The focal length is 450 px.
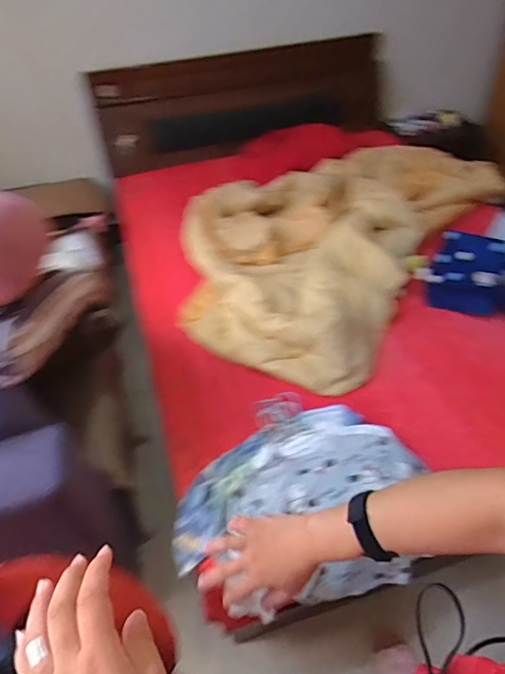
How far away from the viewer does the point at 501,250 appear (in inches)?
62.99

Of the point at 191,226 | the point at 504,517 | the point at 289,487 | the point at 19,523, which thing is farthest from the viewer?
the point at 191,226

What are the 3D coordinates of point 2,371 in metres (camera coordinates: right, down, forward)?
(-0.443, 0.062, 0.787)

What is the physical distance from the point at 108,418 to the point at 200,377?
35.3 cm

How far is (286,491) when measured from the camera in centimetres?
97.8

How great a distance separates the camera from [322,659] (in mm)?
1205

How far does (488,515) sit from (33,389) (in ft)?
3.230

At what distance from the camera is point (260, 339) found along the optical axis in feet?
4.370

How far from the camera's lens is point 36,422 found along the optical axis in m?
1.029

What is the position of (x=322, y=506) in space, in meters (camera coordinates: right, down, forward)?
(0.151, 0.364, 0.959)

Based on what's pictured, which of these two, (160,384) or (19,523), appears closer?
(19,523)

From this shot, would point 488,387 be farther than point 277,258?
No

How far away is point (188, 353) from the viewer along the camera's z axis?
52.48 inches

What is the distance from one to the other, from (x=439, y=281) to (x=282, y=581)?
1272 millimetres

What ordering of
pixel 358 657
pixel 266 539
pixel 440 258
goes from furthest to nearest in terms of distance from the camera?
pixel 440 258
pixel 358 657
pixel 266 539

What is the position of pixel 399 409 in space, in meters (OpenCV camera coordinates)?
(0.405, 0.201, 1.234)

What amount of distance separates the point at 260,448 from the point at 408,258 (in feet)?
3.398

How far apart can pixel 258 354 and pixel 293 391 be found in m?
0.155

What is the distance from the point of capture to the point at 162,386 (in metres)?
1.266

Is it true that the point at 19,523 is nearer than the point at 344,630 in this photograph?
Yes

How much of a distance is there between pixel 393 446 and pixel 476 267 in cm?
90.4

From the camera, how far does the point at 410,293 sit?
5.091 ft

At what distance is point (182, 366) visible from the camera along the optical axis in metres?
1.305
